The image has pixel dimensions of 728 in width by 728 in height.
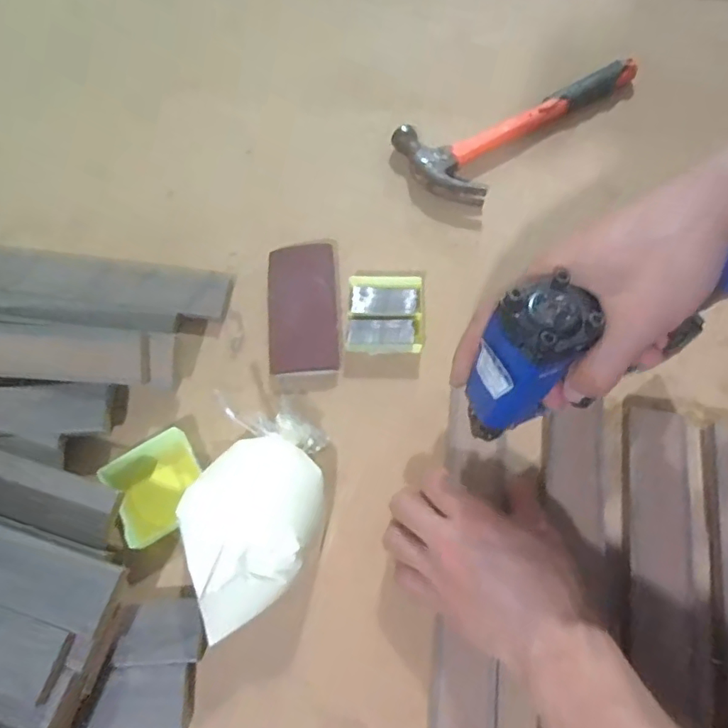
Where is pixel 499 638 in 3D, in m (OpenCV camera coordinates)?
(0.080, 0.162, 0.320)

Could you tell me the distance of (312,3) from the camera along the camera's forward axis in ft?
2.03

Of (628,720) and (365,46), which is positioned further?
(365,46)

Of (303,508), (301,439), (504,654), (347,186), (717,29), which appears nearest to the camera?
(504,654)

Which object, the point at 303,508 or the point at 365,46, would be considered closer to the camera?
the point at 303,508

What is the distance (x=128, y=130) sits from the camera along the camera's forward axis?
540 millimetres

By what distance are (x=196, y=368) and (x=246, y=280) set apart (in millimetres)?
89

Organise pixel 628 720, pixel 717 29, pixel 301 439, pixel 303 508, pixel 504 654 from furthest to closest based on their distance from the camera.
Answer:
1. pixel 717 29
2. pixel 301 439
3. pixel 303 508
4. pixel 504 654
5. pixel 628 720

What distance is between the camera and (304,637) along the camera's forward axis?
14.63 inches

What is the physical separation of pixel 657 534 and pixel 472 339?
0.20m

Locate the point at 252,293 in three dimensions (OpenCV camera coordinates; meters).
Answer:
(-0.097, -0.062, 0.475)

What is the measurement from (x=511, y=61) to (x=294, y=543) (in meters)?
0.57

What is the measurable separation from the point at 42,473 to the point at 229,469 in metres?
0.14

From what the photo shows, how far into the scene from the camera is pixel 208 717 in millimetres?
363

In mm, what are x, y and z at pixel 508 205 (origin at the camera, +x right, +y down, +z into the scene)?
(132, -145, 497)

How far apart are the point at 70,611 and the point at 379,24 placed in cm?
62.9

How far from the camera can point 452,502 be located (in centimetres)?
34.4

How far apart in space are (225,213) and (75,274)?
141 millimetres

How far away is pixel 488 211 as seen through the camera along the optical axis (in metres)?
0.50

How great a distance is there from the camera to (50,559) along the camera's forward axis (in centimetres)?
33.3

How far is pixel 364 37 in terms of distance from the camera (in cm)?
61.1

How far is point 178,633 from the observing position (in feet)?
1.23

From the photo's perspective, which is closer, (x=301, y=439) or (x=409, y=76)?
(x=301, y=439)
